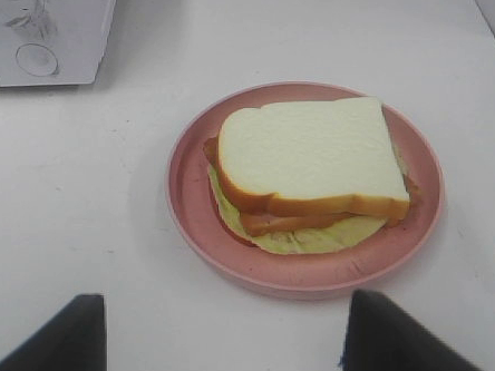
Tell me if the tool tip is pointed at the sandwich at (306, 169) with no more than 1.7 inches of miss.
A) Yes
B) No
B) No
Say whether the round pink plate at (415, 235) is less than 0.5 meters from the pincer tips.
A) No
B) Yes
B) Yes
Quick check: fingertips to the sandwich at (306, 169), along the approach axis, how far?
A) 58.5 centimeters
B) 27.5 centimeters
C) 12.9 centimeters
B) 27.5 centimeters
